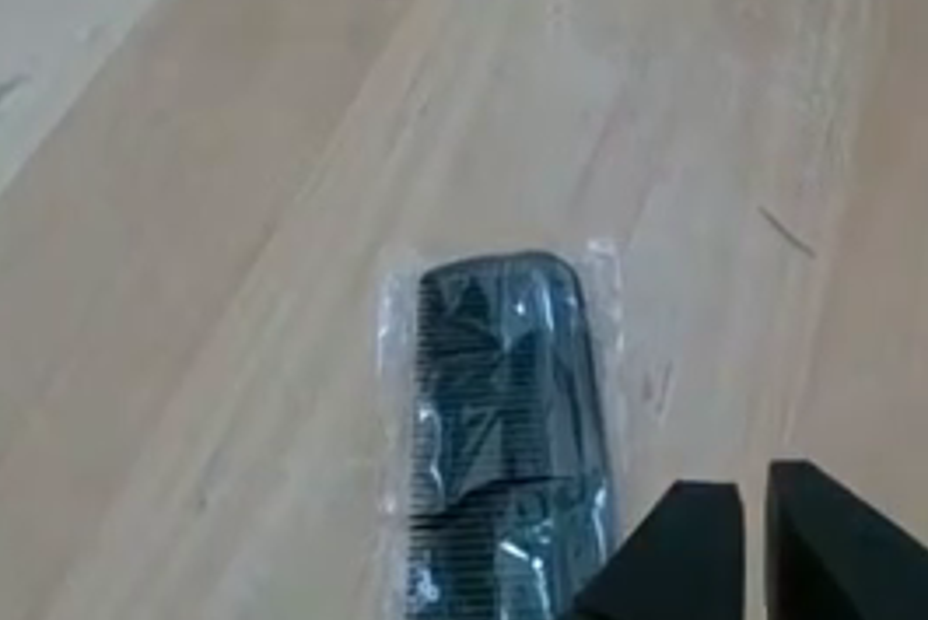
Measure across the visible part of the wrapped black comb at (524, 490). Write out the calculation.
Real size ≈ 3.0 cm
Edges: (406, 489), (609, 492)
Size in the image = sqrt((609 - 406)^2 + (492 - 489)^2) = 203 px
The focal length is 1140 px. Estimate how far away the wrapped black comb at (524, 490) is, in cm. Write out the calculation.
Depth = focal length * real size / size in the image = 1140 * 3.0 / 203 = 16.8 cm
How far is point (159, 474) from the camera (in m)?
0.168
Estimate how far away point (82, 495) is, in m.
0.165
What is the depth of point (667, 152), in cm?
21.1
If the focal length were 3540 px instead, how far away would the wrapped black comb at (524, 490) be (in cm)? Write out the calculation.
Depth = focal length * real size / size in the image = 3540 * 3.0 / 203 = 52.3 cm
